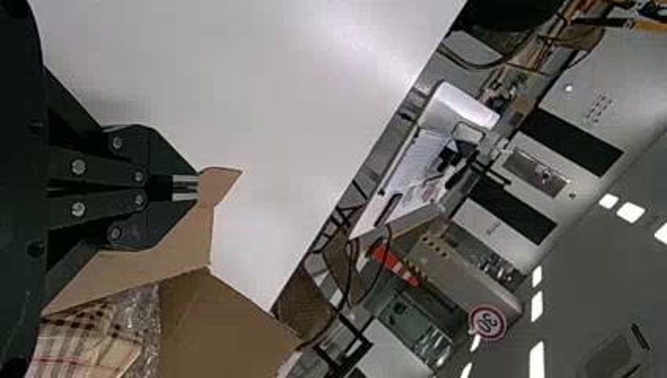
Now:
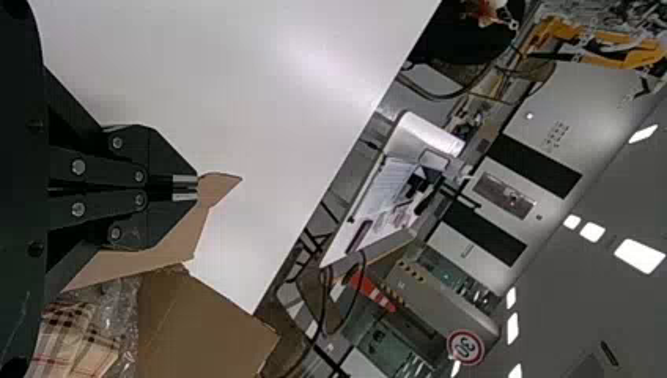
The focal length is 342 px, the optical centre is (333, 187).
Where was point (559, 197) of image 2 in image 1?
[595, 175]
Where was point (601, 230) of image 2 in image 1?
[640, 211]
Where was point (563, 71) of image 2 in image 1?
[611, 39]
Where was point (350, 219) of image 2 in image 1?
[380, 192]
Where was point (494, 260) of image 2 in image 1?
[521, 238]
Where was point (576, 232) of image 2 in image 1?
[612, 212]
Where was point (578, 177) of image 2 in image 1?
[618, 154]
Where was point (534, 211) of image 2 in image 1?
[567, 189]
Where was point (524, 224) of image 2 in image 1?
[556, 202]
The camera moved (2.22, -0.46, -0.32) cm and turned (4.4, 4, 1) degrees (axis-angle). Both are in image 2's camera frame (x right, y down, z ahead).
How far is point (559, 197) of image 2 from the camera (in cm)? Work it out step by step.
Match in image 1: (595, 175)
Lens distortion: small
With the camera's turn undone = (595, 175) rotated by (-4.4, -4, -1) degrees = (559, 197)
Disparity in x = 559 - 559 = 0 px, too small to triangulate
Depth by eye ~ 861.6 cm
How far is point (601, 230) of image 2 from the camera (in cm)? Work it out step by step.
Match in image 1: (640, 211)
Lens distortion: small
With the camera's turn undone = (640, 211) rotated by (-4.4, -4, -1) degrees = (602, 231)
Disparity in x = 602 - 601 = 1 px, too small to triangulate
Depth by eye ~ 572.4 cm
